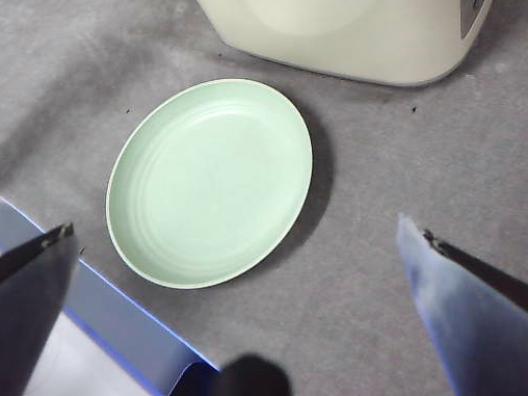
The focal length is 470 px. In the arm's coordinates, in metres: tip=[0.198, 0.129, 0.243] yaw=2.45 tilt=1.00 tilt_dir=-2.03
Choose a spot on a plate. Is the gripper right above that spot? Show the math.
Plate: at (126, 158)
Going straight down, the gripper lands at: (355, 366)
Error right in the image ≈ -0.193 m
Error up in the image ≈ 0.187 m
Image right, in the arm's axes = (cos(yaw), sin(yaw)) = (cos(2.45), sin(2.45)) = (-0.770, 0.638)
Image up, in the arm's axes = (-sin(yaw), cos(yaw)) = (-0.638, -0.770)
Move = error right × image right + error up × image up = -0.193 × (-0.770, 0.638) + 0.187 × (-0.638, -0.770) = (0.029, -0.267) m
New position = tip + move = (0.198, 0.129) + (0.029, -0.267) = (0.227, -0.138) m
Length of the move = √(0.029² + (-0.267)²) = 0.269 m
Lined up (within 0.02 m)? 0.269 ≥ 0.02, so no
